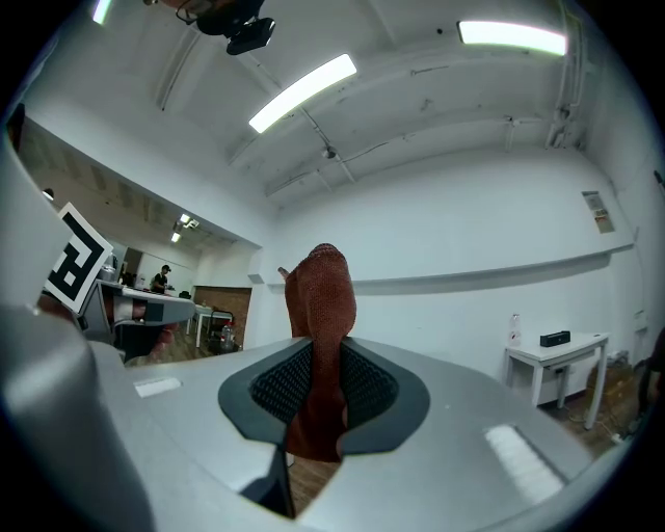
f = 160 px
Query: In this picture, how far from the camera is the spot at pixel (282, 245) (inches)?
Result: 99.4 inches
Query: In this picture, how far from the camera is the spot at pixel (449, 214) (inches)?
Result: 52.5 inches
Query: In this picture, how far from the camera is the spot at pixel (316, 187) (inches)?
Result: 93.6 inches
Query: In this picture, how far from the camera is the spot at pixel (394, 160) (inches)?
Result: 69.8 inches
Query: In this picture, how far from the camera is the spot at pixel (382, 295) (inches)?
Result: 62.3 inches
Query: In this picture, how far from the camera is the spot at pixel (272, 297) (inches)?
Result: 96.7 inches
